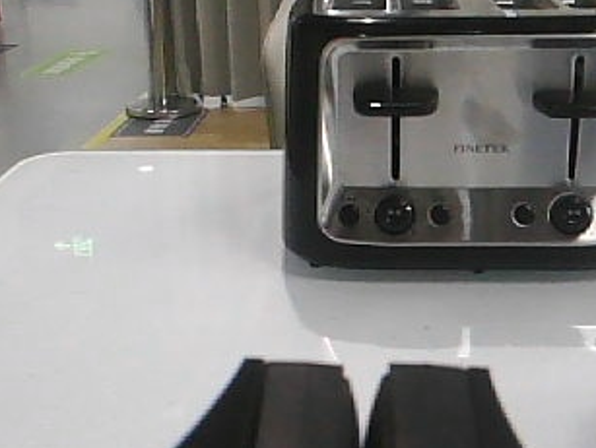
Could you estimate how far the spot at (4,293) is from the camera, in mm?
~647 mm
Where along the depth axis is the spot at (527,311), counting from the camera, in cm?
~59.2 cm
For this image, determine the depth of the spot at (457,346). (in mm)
~552 mm
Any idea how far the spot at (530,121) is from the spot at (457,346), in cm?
~15.5 cm
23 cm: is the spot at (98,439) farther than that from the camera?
yes
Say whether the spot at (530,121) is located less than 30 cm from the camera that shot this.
no
